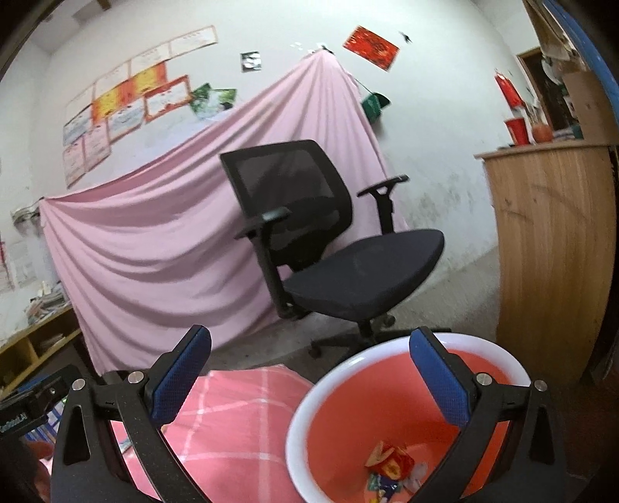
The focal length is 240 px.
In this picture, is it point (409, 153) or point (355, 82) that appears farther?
point (409, 153)

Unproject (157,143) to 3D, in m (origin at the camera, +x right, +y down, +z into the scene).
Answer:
(-0.747, -0.572, 0.913)

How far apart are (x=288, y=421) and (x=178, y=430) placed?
162mm

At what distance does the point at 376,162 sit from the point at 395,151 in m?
0.216

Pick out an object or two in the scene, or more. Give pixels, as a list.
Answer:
- wooden counter (553, 252)

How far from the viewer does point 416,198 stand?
120.8 centimetres

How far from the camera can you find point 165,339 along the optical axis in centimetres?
96.2

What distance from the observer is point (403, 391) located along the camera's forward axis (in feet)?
0.988

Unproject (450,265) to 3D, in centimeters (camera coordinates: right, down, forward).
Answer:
(92.0, 4.4, 132.6)

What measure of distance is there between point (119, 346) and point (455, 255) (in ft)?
6.663

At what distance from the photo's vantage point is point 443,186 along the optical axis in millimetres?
1233

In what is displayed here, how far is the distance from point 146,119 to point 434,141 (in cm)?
164.9

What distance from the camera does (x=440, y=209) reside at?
124.8cm

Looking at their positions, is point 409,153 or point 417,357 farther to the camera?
point 409,153

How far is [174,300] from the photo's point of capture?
963 mm

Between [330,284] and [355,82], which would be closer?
[330,284]

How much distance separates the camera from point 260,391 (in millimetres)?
304

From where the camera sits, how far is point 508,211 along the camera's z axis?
0.446 metres
